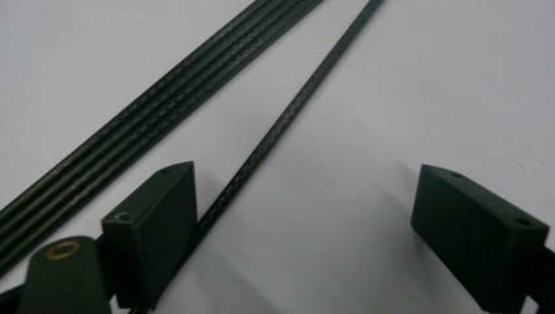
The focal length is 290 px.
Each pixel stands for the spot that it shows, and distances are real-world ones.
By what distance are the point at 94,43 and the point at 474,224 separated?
168 millimetres

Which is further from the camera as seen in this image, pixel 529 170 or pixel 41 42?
pixel 41 42

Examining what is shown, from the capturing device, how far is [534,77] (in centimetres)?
13.1

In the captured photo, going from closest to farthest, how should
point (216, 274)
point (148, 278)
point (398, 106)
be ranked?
point (148, 278) < point (216, 274) < point (398, 106)

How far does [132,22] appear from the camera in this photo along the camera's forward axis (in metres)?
0.143

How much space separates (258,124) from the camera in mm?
120

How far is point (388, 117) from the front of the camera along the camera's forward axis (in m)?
0.122

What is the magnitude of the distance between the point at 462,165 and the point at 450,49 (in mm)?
62

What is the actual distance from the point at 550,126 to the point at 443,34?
6.2 cm

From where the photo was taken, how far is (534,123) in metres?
0.121

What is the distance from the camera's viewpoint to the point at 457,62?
134 millimetres

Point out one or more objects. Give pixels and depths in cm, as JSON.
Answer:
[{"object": "single black stick", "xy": [295, 110], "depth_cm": 12.3}]

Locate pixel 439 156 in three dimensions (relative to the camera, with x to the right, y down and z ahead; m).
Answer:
(0.066, 0.000, 0.115)

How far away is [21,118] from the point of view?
120mm

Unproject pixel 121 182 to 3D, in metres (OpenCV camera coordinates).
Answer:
(-0.060, 0.010, 0.110)

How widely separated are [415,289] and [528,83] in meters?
0.110

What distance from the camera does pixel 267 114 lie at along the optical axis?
0.122 metres
